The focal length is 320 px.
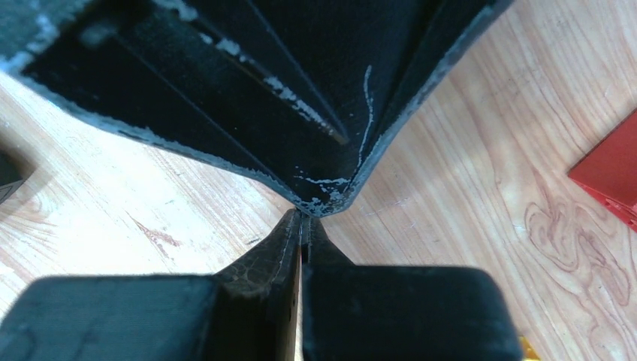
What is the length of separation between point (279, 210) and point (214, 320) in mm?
114

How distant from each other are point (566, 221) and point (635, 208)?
0.042 meters

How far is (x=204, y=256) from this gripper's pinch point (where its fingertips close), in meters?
0.055

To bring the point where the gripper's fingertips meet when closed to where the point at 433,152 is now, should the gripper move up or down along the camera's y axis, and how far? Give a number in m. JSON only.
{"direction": "up", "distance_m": 0.029}

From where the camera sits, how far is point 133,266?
16.4 centimetres

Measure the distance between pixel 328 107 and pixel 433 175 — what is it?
94 mm

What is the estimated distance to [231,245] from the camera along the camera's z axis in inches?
6.23

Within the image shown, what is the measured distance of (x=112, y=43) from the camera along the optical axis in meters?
0.049

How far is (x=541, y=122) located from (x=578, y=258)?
0.244 ft

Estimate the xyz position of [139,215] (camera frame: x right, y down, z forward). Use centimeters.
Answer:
(-8.4, 1.8, 15.4)

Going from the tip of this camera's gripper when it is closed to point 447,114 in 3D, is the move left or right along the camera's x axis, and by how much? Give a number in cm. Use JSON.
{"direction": "right", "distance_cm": 6.1}

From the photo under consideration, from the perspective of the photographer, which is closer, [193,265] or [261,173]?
[261,173]

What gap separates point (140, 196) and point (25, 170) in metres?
0.053

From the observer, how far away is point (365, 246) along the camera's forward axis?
15.7 centimetres

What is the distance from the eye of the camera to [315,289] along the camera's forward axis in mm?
33

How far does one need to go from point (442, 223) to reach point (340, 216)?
0.048 m

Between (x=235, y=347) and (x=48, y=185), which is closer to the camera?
(x=235, y=347)

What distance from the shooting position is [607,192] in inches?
4.72

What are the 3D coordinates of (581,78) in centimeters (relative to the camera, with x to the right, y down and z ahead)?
(10.6, -4.0, 12.7)

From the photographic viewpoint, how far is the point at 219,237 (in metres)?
0.157

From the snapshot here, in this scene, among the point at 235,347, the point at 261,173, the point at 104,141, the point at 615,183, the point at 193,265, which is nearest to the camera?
the point at 235,347

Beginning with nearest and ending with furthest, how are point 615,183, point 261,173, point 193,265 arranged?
point 261,173
point 615,183
point 193,265

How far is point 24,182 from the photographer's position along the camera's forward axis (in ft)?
0.489

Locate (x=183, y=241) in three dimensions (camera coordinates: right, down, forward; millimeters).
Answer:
(-65, 31, 158)

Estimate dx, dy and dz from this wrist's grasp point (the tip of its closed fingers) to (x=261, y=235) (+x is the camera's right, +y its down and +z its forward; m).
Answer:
(-0.020, 0.009, 0.007)

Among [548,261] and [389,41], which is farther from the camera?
[548,261]

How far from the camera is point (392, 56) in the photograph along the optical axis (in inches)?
2.17
